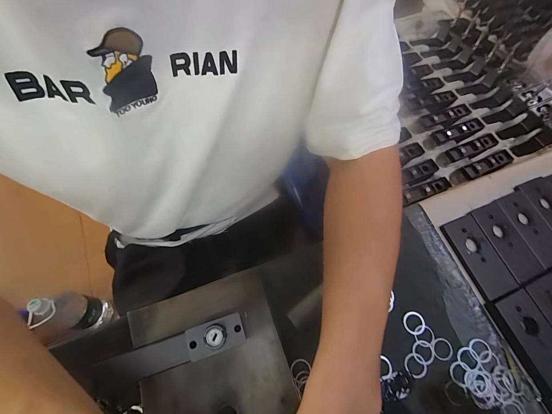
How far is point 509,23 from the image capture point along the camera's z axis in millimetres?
1037

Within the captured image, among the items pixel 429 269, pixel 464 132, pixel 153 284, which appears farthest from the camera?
pixel 464 132

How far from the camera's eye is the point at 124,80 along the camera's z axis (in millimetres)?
204

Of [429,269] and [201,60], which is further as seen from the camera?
[429,269]

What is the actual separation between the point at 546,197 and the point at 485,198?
9.1 centimetres

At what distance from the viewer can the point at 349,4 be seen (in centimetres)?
20.9

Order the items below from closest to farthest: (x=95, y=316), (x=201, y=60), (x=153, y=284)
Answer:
(x=201, y=60) → (x=153, y=284) → (x=95, y=316)

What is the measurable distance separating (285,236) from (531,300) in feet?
1.05

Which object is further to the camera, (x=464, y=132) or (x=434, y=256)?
(x=464, y=132)

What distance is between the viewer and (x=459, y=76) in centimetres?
77.0

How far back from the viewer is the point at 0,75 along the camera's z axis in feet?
0.57

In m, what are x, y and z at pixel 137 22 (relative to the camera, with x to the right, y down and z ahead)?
(-0.089, -0.119, 0.182)

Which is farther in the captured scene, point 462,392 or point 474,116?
point 474,116

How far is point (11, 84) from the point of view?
0.594ft

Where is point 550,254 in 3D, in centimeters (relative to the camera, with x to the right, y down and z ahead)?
(36.9, 6.4, 38.0)

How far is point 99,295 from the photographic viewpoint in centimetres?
103.5

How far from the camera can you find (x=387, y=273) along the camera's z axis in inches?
9.86

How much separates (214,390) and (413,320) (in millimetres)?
241

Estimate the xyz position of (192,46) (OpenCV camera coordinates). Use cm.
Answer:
(-6.3, -12.1, 21.3)

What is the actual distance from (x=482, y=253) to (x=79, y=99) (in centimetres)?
46.6

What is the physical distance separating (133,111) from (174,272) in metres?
0.27

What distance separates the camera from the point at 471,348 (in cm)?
33.5

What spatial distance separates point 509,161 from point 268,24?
2.129ft
